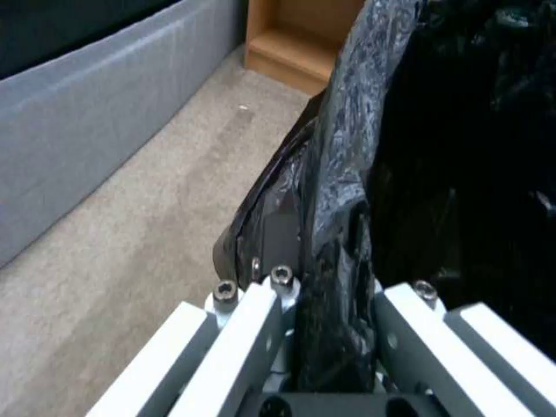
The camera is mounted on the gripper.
Q1. Tell me the distance from the camera to the spot at pixel (241, 145).
A1. 28.1 inches

Q2. Distance from the spot at pixel (164, 26) to the spot at pixel (446, 263)?
A2. 24.1 inches

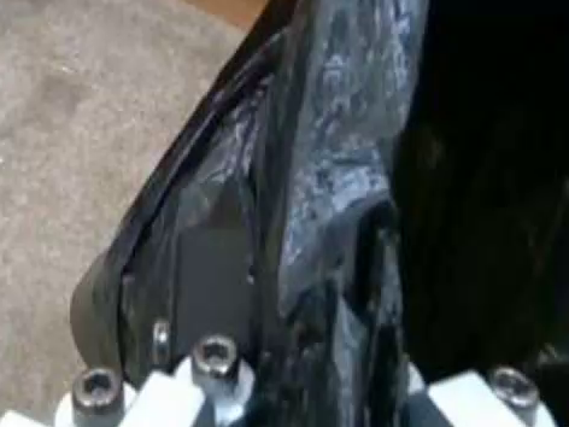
Q3. Tell me the distance from the camera to the spot at pixel (91, 9).
A3. 26.7 inches

Q4. Distance from the spot at pixel (130, 169) to the spot at pixel (310, 376)?
A4. 19.4 inches

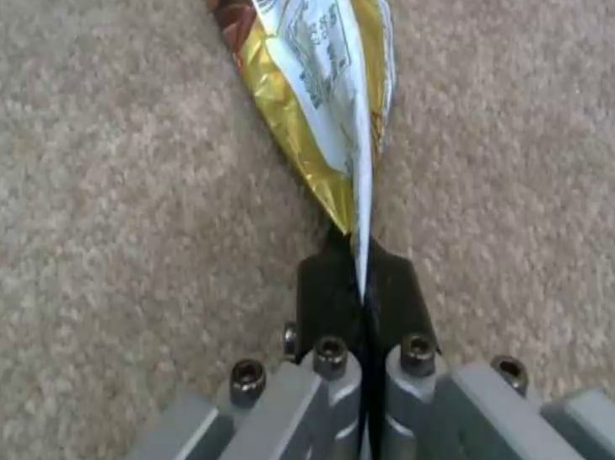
Q5. Tell me the distance from the camera to the spot at pixel (345, 143).
A5. 5.1 inches

Q6. Distance from the spot at pixel (345, 143) to the spot at pixel (520, 449)?
A6. 3.3 inches

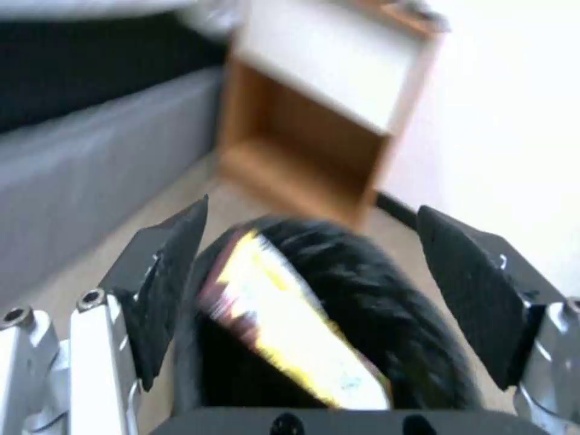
Q7. Tell me the distance from the camera to the spot at pixel (382, 189).
A7. 37.9 inches

Q8. Distance from the spot at pixel (135, 174) to the spot at pixel (106, 63)?
A8. 6.5 inches

